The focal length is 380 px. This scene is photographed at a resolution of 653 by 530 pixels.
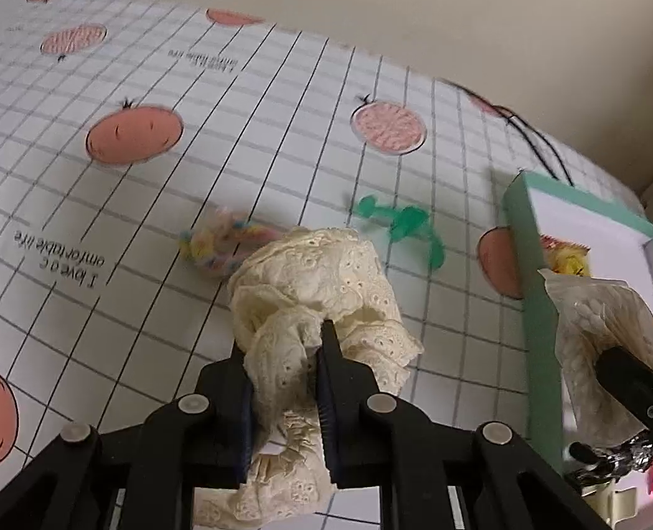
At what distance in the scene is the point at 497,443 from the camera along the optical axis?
6.8 cm

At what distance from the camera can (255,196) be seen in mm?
233

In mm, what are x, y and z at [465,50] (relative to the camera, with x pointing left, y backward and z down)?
(-176, -387, -252)

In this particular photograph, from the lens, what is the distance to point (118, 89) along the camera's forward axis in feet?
0.82

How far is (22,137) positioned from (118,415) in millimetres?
217

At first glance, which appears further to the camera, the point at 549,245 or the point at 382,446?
the point at 549,245

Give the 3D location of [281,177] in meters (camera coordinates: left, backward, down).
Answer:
(0.029, -0.245, -0.057)

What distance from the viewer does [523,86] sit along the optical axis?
1.320ft

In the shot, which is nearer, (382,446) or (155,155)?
(382,446)

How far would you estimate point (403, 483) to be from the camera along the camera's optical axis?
2.33 inches

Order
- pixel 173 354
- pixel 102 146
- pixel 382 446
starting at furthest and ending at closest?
pixel 102 146 > pixel 173 354 > pixel 382 446

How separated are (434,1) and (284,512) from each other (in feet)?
1.53

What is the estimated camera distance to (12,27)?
0.873ft

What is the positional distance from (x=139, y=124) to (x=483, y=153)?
0.29 meters

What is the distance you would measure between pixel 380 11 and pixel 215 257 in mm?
370

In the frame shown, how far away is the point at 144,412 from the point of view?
6.21 inches

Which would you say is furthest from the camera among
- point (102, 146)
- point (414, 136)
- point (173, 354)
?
point (414, 136)

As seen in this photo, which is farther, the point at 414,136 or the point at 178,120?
the point at 414,136

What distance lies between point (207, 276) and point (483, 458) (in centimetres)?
16.8

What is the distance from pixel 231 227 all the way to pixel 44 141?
0.17m

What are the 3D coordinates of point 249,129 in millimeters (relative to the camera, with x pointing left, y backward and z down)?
(55, -259, -97)

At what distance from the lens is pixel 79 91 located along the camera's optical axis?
0.791ft

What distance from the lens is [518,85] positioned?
1.323 ft
